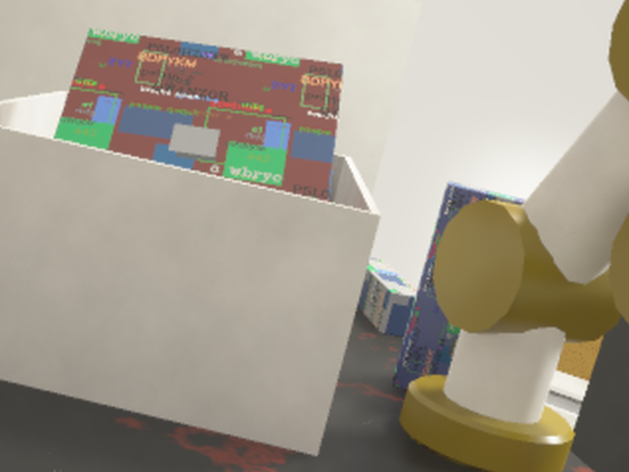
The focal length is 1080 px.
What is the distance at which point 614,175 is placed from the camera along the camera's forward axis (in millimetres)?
729

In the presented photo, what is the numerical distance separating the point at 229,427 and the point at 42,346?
0.456 ft

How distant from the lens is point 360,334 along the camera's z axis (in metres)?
1.107

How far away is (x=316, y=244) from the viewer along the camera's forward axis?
70.9cm

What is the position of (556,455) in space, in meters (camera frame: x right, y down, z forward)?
(0.175, 0.160, 0.799)

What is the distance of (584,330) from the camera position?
2.665 feet

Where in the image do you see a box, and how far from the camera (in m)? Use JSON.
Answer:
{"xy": [385, 298], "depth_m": 1.138}

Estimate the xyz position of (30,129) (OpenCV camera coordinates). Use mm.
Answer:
(-255, -96, 955)

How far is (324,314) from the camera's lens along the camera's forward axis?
2.351 feet

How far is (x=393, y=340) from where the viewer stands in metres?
1.117

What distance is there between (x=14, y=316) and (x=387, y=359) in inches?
16.71

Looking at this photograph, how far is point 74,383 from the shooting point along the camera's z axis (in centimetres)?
72.2

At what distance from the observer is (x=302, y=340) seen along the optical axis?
2.359 ft
